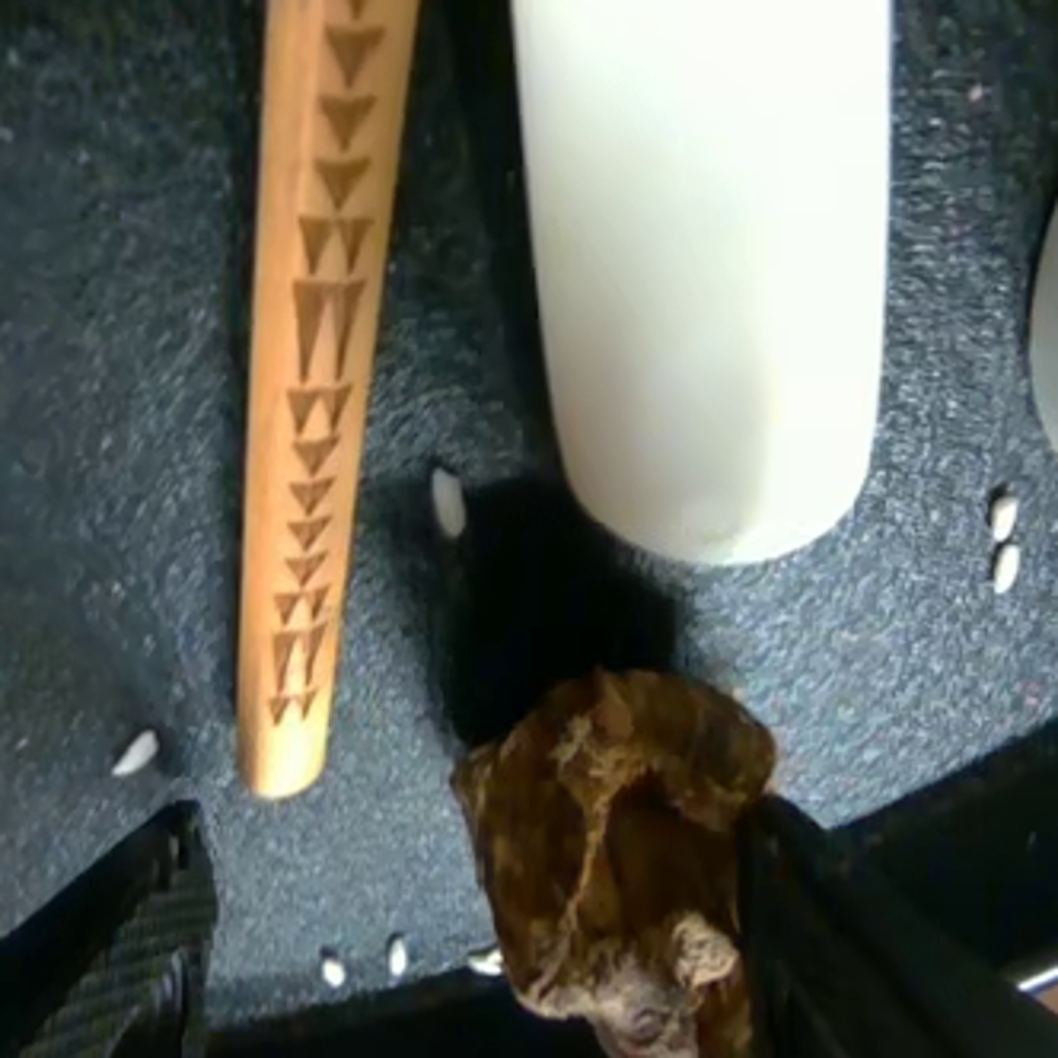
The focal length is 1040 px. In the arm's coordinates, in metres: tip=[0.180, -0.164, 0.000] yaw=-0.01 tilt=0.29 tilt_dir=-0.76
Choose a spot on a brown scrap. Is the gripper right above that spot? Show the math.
Brown scrap: at (613, 836)
Spot straight below the gripper: (474, 852)
Gap right in the image ≈ 0.012 m
Gap up in the image ≈ 0.005 m
Image right, in the arm's axes = (cos(yaw), sin(yaw)) = (cos(-0.01), sin(-0.01)) = (1.000, -0.010)
Image up, in the arm's axes = (-sin(yaw), cos(yaw)) = (0.010, 1.000)
Move = gap right × image right + gap up × image up = 0.012 × (1.000, -0.010) + 0.005 × (0.010, 1.000) = (0.012, 0.005) m
Target = tip + move = (0.180, -0.164) + (0.012, 0.005) = (0.192, -0.159) m
Distance to move = √(0.012² + 0.005²) = 0.013 m
Lined up (within 0.02 m)? 0.013 < 0.02, so yes
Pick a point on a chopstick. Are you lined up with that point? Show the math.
Chopstick: at (313, 326)
Spot straight below the gripper: (474, 852)
Gap right in the image ≈ -0.010 m
Gap up in the image ≈ 0.052 m
Image right, in the arm's axes = (cos(yaw), sin(yaw)) = (cos(-0.01), sin(-0.01)) = (1.000, -0.010)
Image up, in the arm's axes = (-sin(yaw), cos(yaw)) = (0.010, 1.000)
Move = gap right × image right + gap up × image up = -0.010 × (1.000, -0.010) + 0.052 × (0.010, 1.000) = (-0.009, 0.052) m
Target = tip + move = (0.180, -0.164) + (-0.009, 0.052) = (0.171, -0.112) m
Distance to move = √((-0.009)² + 0.052²) = 0.053 m
Lined up (within 0.02 m)? 0.053 ≥ 0.02, so no
